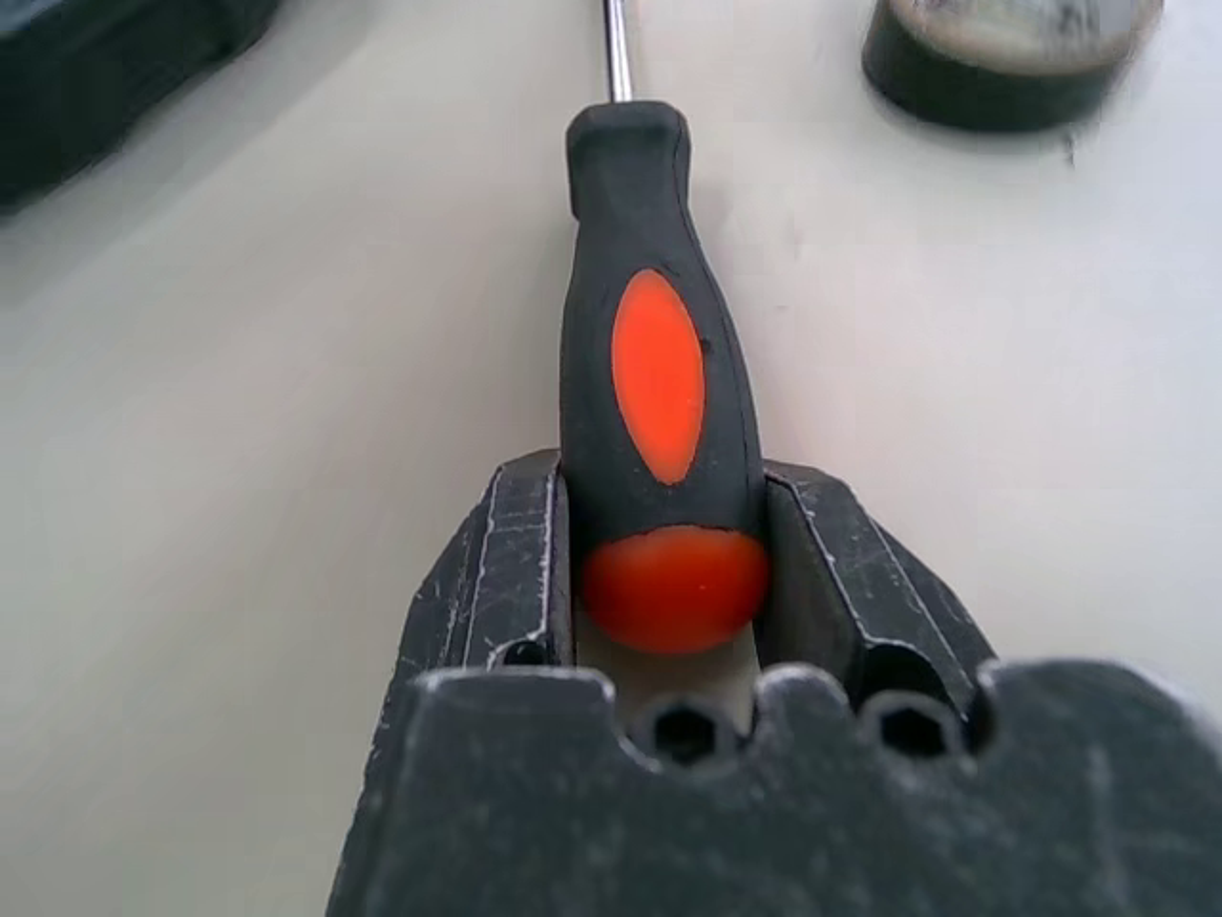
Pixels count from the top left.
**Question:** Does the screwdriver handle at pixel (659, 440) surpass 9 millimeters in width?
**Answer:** Yes.

